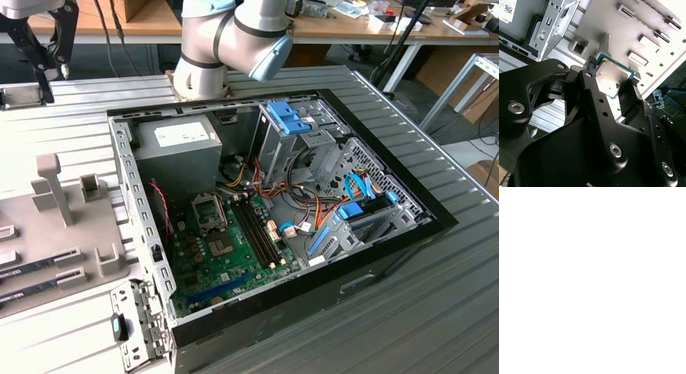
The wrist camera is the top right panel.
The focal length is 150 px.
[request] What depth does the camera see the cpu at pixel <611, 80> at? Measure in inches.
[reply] It's about 5.8 inches away.
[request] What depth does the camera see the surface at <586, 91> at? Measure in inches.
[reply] It's about 3.7 inches away.
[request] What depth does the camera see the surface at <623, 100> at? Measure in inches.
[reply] It's about 5.7 inches away.
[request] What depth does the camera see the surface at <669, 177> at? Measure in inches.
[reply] It's about 2.6 inches away.
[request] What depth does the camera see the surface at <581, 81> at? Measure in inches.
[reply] It's about 4.1 inches away.
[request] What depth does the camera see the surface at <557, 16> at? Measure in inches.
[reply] It's about 8.4 inches away.
